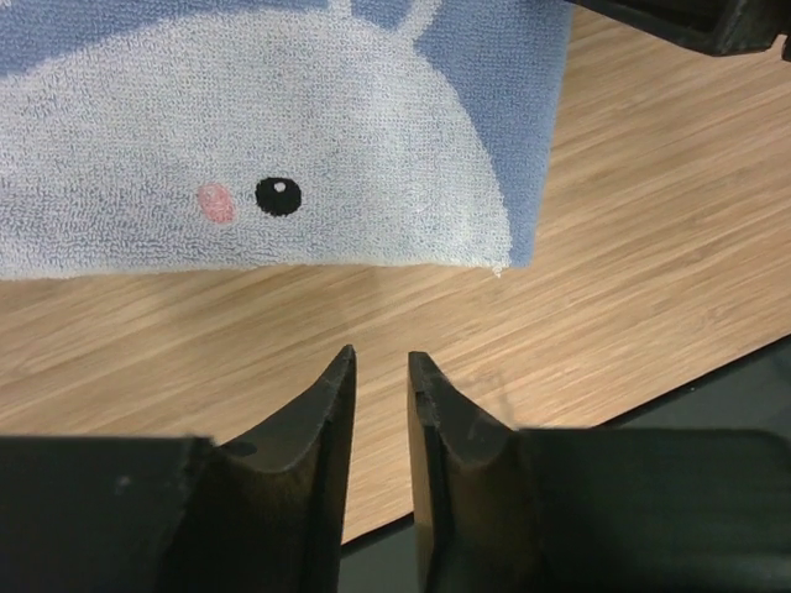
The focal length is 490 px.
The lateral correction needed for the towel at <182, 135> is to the left.
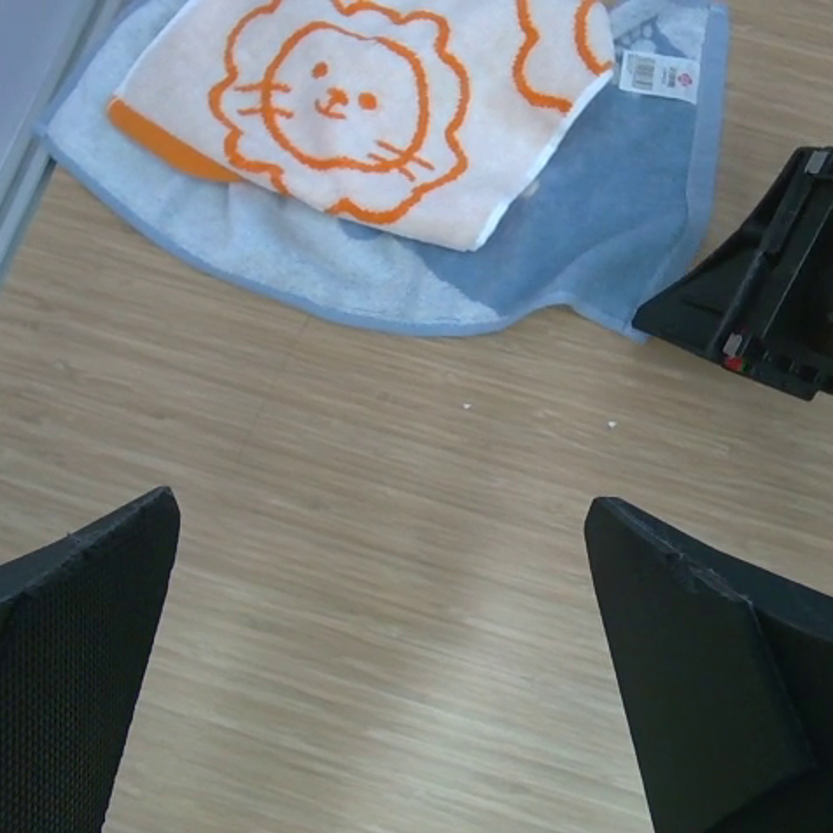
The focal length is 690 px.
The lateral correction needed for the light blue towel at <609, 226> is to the right.
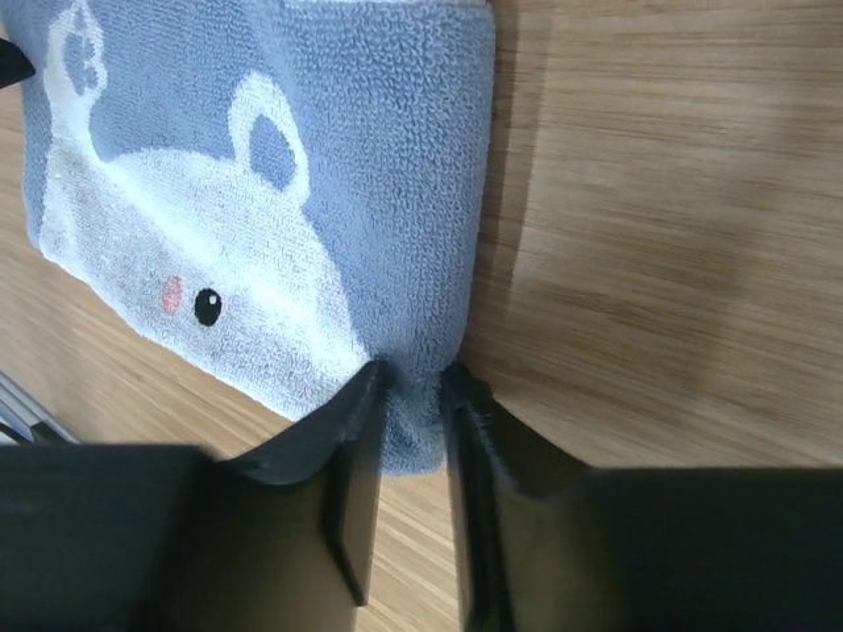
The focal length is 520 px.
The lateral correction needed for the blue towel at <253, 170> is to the left.
